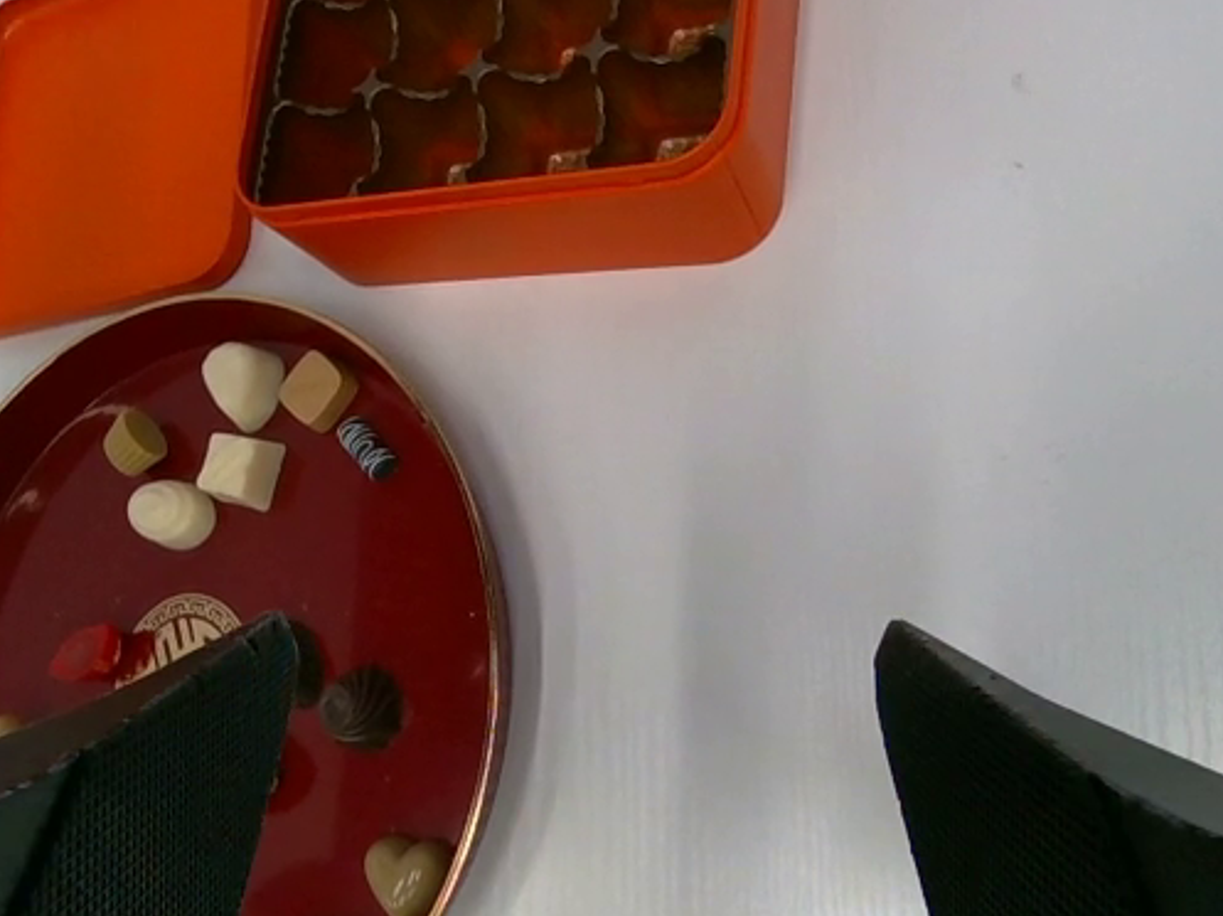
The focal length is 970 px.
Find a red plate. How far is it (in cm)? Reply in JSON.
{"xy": [30, 555], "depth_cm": 42.1}
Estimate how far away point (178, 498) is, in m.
0.376
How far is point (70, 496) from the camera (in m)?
0.418
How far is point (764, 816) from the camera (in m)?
0.285
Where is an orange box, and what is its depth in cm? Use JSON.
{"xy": [500, 107], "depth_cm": 32.2}
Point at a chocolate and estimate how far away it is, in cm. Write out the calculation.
Position in the image: (362, 705)
Opposite edges: (321, 706), (402, 706)
Apparent size = 402 - 321 = 81 px
Real size ~ 2.7 cm
Distance from the camera = focal length * real size / apparent size = 970 * 2.7 / 81 = 32.3 cm
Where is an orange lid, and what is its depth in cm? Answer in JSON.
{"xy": [94, 200], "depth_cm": 45.3}
